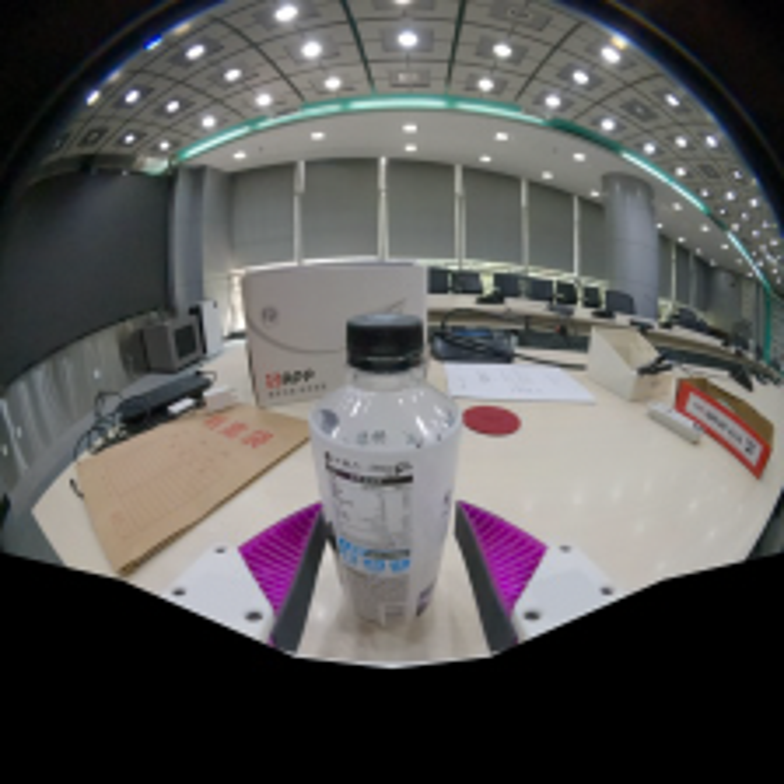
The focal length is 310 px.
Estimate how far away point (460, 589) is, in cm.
18.7
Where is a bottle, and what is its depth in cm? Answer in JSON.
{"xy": [386, 442], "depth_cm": 10.7}
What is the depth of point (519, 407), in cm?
48.0
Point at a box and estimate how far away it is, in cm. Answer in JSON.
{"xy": [295, 316], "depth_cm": 44.7}
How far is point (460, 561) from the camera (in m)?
0.213
